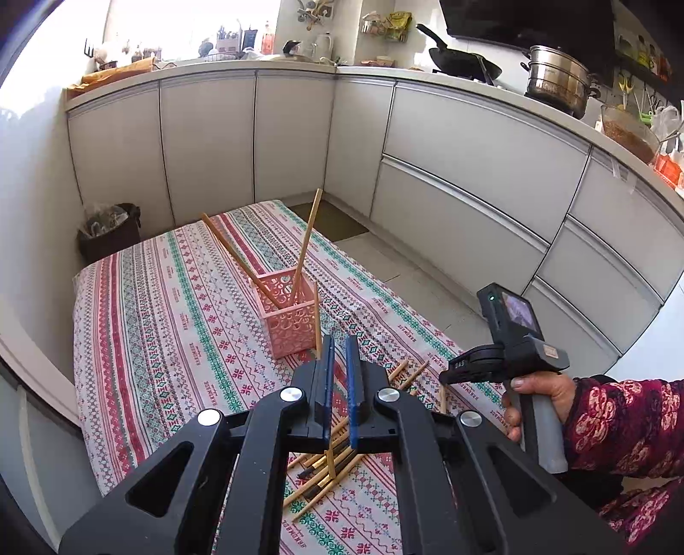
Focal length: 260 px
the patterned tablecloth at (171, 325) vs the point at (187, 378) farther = patterned tablecloth at (171, 325)
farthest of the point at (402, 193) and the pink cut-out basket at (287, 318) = point at (402, 193)
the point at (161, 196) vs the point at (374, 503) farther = point at (161, 196)
